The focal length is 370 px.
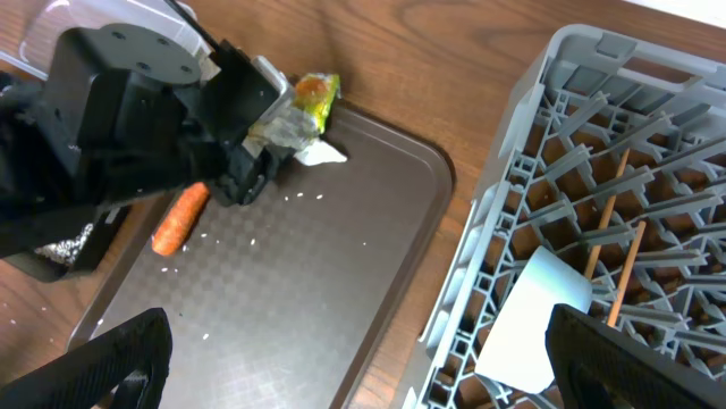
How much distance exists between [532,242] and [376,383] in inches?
8.63

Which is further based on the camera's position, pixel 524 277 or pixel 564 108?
pixel 564 108

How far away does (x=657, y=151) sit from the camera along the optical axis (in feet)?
1.253

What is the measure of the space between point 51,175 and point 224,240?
215 millimetres

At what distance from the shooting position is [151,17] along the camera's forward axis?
43.6 cm

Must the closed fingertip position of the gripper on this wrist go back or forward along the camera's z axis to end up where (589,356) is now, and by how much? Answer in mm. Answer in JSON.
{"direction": "back", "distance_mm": 17}

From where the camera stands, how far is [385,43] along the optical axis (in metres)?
0.454

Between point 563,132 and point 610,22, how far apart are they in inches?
6.50

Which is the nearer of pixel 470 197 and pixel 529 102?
pixel 529 102

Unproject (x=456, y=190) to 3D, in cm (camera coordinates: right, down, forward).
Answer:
(10.8, -1.4, 40.9)

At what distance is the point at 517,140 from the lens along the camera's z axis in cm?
31.4

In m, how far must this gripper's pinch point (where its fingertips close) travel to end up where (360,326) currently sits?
0.307

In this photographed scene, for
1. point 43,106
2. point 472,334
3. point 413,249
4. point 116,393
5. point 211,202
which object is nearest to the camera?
point 116,393

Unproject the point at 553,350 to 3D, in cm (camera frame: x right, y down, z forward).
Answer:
(4.7, 3.6, 8.9)

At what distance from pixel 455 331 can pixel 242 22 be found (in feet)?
1.476

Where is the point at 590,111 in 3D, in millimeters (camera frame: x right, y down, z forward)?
(221, -87, 349)

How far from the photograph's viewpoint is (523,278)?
26.1 cm

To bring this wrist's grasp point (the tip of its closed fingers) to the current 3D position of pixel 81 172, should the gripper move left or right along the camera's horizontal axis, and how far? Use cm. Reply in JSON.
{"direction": "left", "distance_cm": 16.2}

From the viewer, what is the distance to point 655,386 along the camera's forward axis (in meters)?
0.062

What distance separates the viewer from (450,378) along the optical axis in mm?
361

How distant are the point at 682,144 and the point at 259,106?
42.7 centimetres

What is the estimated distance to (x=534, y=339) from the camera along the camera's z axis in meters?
0.252

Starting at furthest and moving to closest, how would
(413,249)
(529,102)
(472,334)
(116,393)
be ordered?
(413,249)
(472,334)
(529,102)
(116,393)

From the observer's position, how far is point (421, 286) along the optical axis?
1.280 feet

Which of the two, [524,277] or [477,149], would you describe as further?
[477,149]

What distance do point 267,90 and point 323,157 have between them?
126 millimetres

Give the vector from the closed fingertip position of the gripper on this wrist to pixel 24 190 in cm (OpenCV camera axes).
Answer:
(-18.0, -4.1, 10.1)
